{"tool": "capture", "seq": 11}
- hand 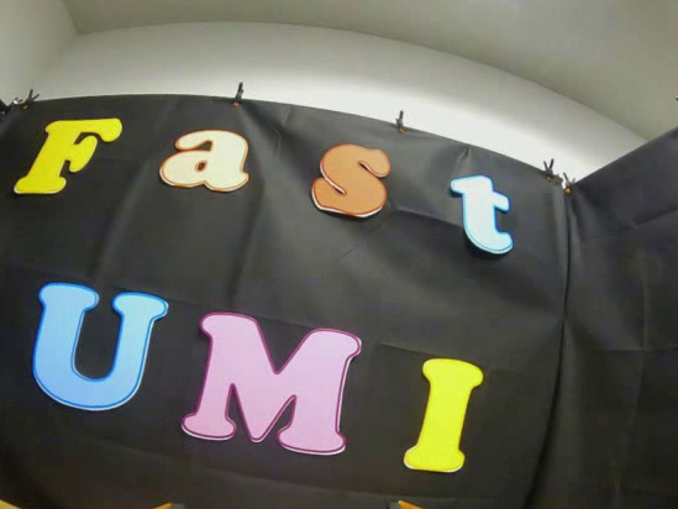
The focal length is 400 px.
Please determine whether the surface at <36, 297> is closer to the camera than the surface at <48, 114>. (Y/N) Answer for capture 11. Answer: Y
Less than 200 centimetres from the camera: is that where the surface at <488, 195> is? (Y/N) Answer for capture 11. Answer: Y
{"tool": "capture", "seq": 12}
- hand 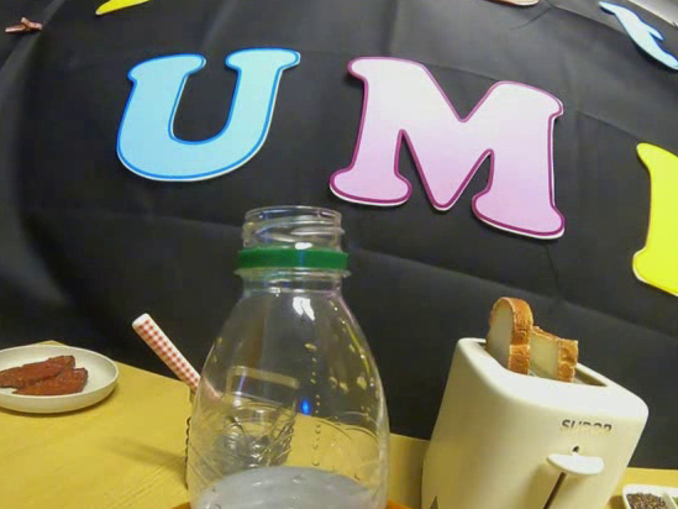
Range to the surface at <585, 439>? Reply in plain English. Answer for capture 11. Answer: 76.1 centimetres, roughly.
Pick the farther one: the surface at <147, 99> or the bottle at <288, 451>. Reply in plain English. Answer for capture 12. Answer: That would be the surface at <147, 99>.
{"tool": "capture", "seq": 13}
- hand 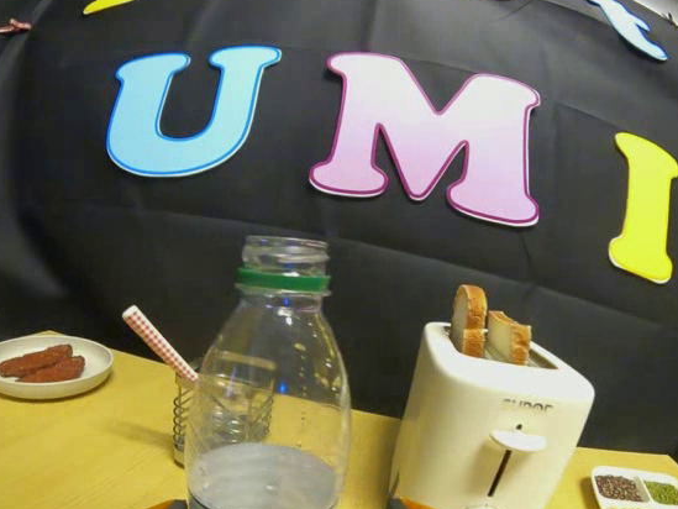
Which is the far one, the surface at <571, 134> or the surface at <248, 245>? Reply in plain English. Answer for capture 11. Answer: That's the surface at <571, 134>.
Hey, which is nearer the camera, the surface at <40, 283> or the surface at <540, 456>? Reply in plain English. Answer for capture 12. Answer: The surface at <540, 456> is in front.
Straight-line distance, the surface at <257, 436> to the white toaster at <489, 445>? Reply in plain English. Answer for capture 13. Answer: They're about 17.6 centimetres apart.
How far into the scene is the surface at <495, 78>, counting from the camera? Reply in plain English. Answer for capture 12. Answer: Its depth is about 57.7 centimetres.
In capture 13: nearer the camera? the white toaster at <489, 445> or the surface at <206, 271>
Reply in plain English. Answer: The white toaster at <489, 445> is closer to the camera.
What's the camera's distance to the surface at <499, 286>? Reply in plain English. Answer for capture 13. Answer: The camera is 56.5 centimetres from the surface at <499, 286>.
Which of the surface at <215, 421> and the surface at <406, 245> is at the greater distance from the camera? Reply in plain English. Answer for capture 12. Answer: The surface at <406, 245> sits farther back.
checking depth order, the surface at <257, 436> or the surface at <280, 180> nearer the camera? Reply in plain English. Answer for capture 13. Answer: It's the surface at <257, 436>.
